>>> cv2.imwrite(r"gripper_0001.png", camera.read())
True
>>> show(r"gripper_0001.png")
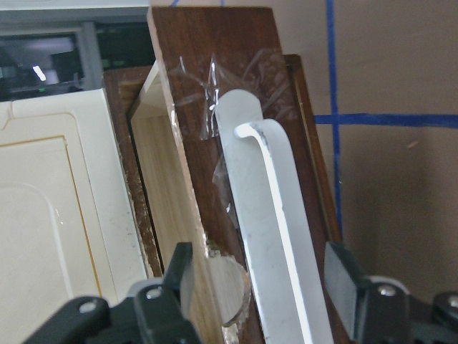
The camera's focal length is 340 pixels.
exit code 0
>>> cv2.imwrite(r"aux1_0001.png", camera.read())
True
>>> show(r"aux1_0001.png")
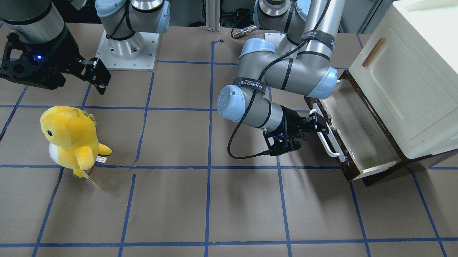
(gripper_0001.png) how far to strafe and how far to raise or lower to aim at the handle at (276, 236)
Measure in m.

right 0.008 m, then up 0.009 m

